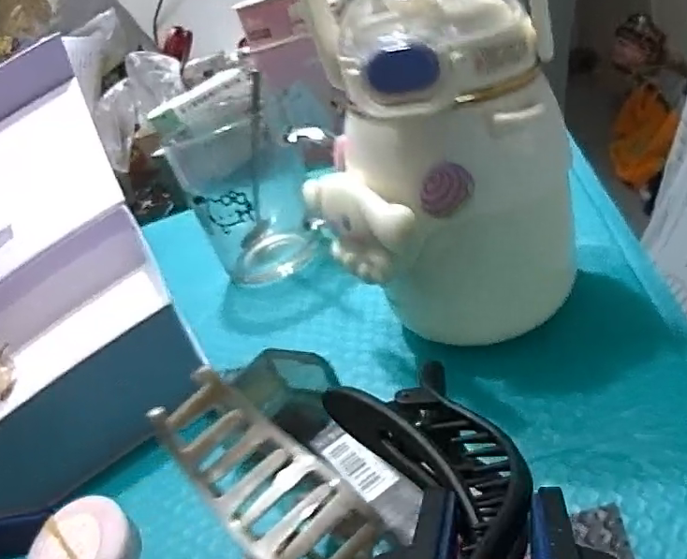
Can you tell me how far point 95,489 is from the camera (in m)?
0.268

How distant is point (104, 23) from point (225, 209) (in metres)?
0.514

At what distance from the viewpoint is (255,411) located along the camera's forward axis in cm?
18.3

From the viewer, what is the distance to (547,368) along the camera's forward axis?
0.236 meters

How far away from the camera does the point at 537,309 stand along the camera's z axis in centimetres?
24.2

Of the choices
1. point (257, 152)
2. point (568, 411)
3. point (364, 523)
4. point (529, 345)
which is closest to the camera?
point (364, 523)

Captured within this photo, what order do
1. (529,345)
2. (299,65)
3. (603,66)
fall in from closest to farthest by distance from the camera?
1. (529,345)
2. (299,65)
3. (603,66)

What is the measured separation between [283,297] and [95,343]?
0.503 ft

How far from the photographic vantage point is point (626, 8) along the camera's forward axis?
2333mm

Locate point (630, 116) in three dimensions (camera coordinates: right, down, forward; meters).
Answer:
(1.078, -0.672, 1.995)

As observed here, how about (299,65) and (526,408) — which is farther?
(299,65)

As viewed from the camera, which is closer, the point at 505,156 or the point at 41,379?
the point at 505,156

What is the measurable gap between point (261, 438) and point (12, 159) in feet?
1.550

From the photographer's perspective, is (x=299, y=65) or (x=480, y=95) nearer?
(x=480, y=95)

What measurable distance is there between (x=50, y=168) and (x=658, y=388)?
1.676ft

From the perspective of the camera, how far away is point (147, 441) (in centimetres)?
28.6

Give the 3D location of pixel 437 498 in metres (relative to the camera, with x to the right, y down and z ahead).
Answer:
(0.017, 0.041, 0.102)

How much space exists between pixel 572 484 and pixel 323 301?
0.628ft

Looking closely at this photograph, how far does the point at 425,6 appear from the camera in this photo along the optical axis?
19.5 cm

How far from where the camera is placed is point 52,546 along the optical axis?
185mm

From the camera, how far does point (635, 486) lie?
0.566ft

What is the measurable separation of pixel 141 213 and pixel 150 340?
37.5cm

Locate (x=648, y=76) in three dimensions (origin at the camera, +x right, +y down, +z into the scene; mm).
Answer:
(1183, -877, 2023)
